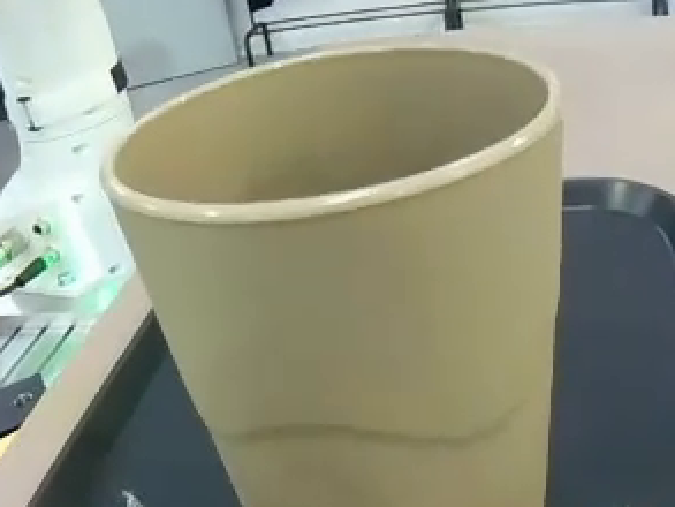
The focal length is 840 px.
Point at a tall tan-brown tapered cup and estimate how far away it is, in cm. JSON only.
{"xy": [339, 217], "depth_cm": 11.8}
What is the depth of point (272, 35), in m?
3.95
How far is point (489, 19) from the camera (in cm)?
377.4
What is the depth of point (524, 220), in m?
0.13
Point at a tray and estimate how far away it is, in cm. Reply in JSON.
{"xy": [662, 420], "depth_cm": 29.1}
